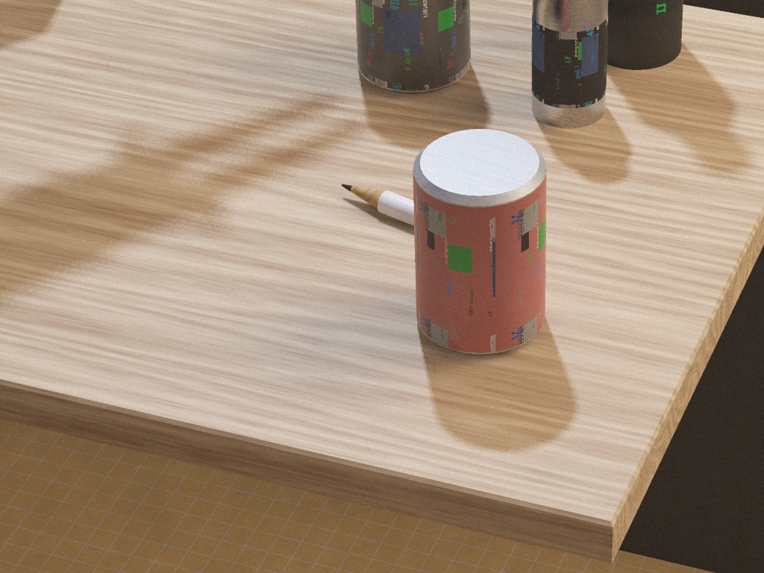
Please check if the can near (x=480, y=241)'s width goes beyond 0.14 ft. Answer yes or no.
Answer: Yes.
